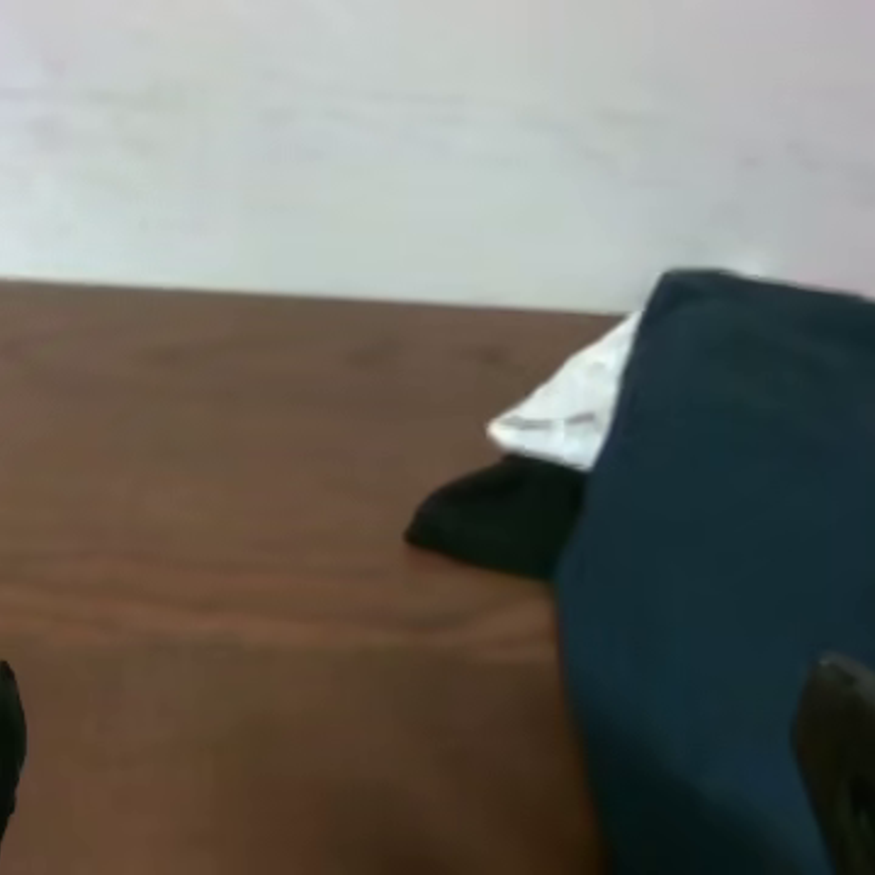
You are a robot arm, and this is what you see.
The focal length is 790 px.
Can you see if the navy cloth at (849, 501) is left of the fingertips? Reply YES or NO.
NO.
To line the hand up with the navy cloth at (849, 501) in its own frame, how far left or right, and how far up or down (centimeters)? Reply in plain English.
The sideways and vertical offset from the gripper's axis to the navy cloth at (849, 501) is 22.0 cm to the right and 12.1 cm down.
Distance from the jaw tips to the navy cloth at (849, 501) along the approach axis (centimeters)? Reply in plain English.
Along where the gripper points, the separation between its tips and the navy cloth at (849, 501) is 27.0 cm.
